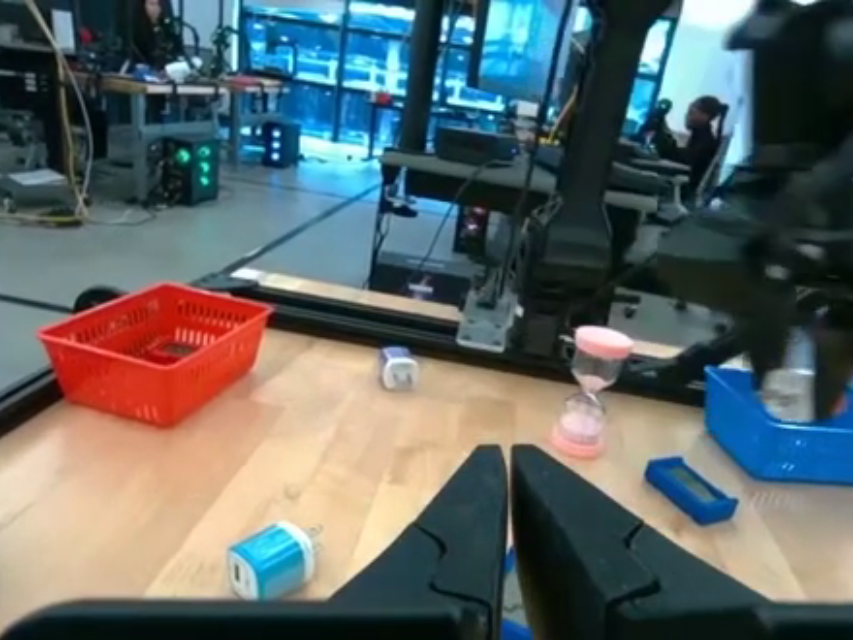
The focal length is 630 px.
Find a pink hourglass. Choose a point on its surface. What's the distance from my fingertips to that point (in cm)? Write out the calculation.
Where the fingertips would meet: pixel (503, 465), depth ≈ 11.0 cm
Pink hourglass: pixel (601, 352), depth ≈ 47.9 cm
Forward = object depth − fingertip depth = 47.9 − 11.0 = 36.9 cm
Right of the fingertips ≈ 10.9 cm
Down from the fingertips ≈ -2.2 cm
Straight-line distance = √(forward² + right² + down²) = √(36.9² + 10.9² + (-2.2)²) = 38.5 cm
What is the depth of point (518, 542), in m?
0.095
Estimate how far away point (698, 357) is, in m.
0.618
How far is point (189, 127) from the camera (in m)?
4.361
